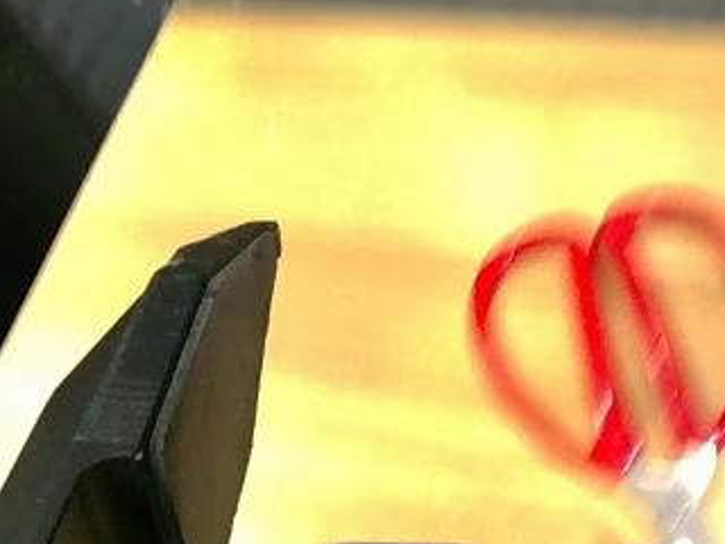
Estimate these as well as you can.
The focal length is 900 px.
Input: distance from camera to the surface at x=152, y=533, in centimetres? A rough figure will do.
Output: 8 centimetres
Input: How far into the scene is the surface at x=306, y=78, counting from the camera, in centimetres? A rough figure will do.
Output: 37 centimetres
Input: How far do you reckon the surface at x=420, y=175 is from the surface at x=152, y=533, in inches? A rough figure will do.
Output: 10 inches
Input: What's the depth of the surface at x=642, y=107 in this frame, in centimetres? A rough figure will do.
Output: 32 centimetres
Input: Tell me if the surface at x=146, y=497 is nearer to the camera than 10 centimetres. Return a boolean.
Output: true
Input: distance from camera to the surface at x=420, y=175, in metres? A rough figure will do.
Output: 0.33 metres
